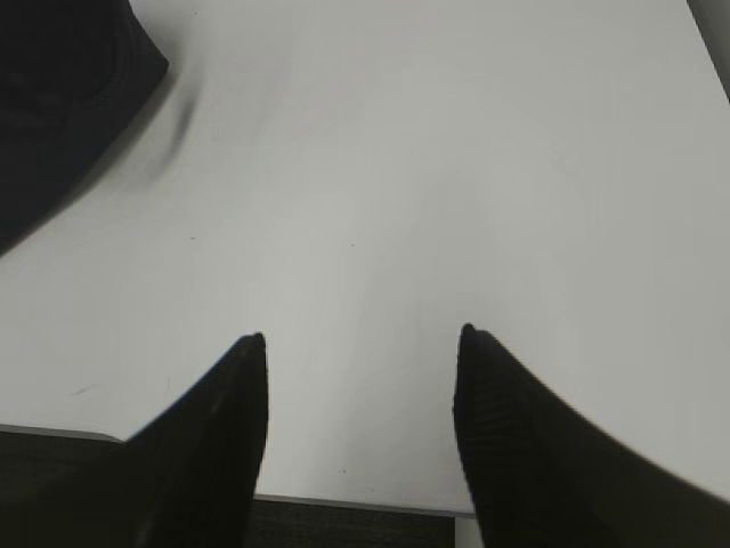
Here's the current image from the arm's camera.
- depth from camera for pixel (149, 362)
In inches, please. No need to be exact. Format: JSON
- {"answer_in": 14}
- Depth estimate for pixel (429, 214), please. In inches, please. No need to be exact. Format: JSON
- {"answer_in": 17}
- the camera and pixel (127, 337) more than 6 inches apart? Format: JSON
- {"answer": true}
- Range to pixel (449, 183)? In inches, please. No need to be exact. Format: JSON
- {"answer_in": 17}
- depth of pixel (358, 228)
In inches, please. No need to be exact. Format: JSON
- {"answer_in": 16}
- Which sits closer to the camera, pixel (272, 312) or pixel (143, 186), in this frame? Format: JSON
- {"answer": "pixel (272, 312)"}
